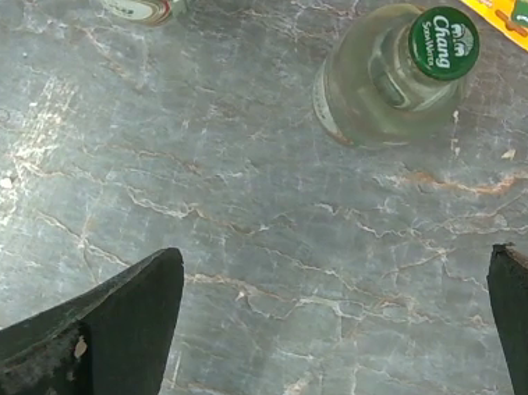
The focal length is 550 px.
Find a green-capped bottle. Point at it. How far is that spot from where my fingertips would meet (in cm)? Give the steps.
Where the fingertips would meet: pixel (333, 262), depth ≈ 14.9 cm
Green-capped bottle: pixel (389, 84), depth ≈ 21.8 cm
Ahead = object depth - fingertip depth = 21.8 - 14.9 = 6.9 cm
Right of the fingertips ≈ 2.1 cm
Down from the fingertips ≈ -6.3 cm
Distance = √(ahead² + right² + down²) = √(6.9² + 2.1² + (-6.3)²) = 9.6 cm
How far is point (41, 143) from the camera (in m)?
0.330
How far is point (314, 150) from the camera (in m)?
0.357
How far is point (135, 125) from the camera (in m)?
0.338
